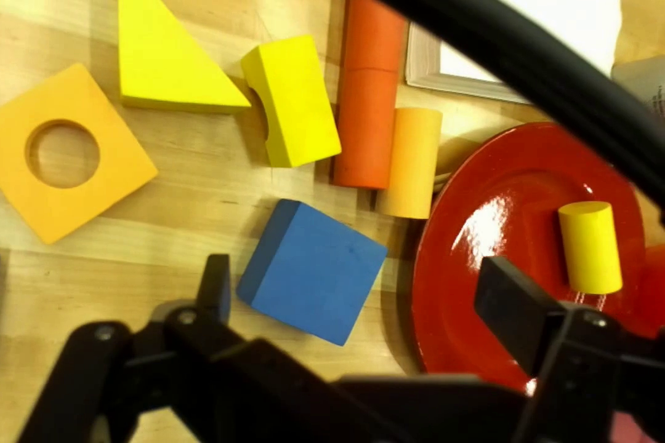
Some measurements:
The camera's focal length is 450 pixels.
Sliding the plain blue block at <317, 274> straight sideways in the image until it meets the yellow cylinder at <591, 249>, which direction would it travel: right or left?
right
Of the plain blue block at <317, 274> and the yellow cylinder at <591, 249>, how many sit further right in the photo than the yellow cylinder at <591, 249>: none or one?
none
